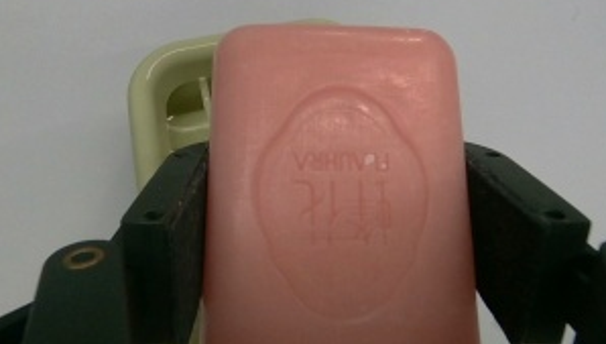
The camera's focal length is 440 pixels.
how far away is the pink soap bar at (340, 210) from the camera in this shot Around 7.6 centimeters.
I'd like the distance from the camera to the pale yellow-green soap dish at (163, 104). About 14.9 centimeters from the camera.
How much farther away does the point at (1, 123) sit than the point at (356, 68)? Just about 8.6 centimeters.
From the camera's point of view, is the point at (243, 172) more than 3 centimeters away? Reply YES or NO. YES
Which is the more faraway one, the point at (550, 121) or the point at (456, 279)? the point at (550, 121)
Would you say the point at (458, 11) sits under 31 centimeters away from the camera? Reply YES or NO. YES
Distance, the point at (582, 23) to the point at (458, 11)? Looks like 5.8 centimeters.
